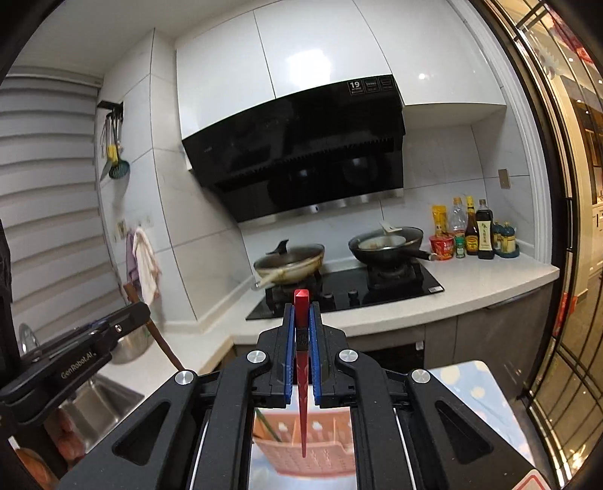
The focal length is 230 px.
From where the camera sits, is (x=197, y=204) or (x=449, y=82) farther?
(x=197, y=204)

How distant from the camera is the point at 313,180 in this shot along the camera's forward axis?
41.77 inches

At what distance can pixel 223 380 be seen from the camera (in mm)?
65

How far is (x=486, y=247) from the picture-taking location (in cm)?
81.6

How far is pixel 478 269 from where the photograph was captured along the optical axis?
30.25 inches

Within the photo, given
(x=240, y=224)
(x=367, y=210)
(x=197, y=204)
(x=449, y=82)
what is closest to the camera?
(x=449, y=82)

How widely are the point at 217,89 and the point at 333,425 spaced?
3.820ft

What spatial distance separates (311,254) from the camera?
0.966 meters

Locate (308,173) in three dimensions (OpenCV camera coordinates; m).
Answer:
(0.023, -0.369, 1.036)

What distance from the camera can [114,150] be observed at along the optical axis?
0.657m

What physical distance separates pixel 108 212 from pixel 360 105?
47.21 inches

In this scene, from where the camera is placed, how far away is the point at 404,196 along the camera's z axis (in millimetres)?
1117

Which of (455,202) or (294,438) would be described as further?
(455,202)

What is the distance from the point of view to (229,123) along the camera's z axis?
0.790 meters

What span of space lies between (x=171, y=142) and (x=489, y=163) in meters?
1.555

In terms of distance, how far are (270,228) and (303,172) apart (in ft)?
1.312

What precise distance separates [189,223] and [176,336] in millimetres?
479

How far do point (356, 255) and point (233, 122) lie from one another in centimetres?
73.4

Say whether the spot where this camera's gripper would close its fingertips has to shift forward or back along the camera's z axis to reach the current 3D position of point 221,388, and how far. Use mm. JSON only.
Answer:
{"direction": "back", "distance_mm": 67}

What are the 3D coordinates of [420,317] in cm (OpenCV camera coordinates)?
(36.4, 20.0, 64.0)

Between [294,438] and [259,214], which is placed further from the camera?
[259,214]

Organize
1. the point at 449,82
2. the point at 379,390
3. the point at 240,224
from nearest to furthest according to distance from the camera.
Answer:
the point at 379,390, the point at 449,82, the point at 240,224

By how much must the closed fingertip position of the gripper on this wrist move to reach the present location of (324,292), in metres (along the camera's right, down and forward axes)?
(0.092, 0.131, 0.863)

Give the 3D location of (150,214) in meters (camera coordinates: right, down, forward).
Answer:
(-0.593, -0.152, 0.762)

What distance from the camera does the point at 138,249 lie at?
0.756 m

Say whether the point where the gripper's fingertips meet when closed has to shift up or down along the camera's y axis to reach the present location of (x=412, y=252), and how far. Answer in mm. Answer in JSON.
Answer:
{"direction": "up", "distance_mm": 40}

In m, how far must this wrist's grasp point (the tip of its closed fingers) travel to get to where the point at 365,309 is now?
0.687
